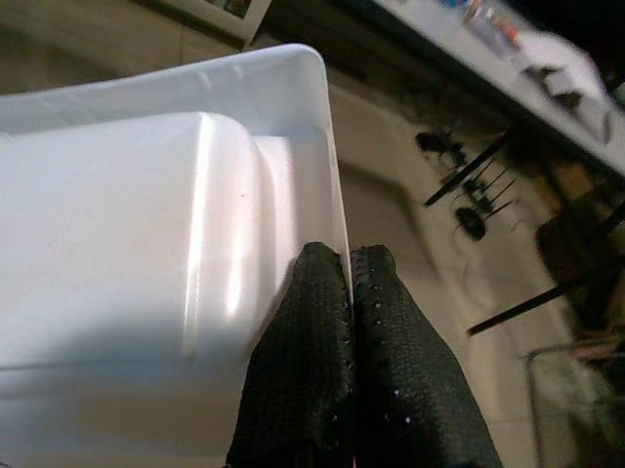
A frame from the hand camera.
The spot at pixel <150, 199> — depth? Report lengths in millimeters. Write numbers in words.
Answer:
ninety-six millimetres
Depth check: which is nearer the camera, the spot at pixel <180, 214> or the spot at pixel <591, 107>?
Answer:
the spot at pixel <180, 214>
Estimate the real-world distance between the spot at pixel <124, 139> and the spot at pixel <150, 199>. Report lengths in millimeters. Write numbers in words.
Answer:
twenty-five millimetres
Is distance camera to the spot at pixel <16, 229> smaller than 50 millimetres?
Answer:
no
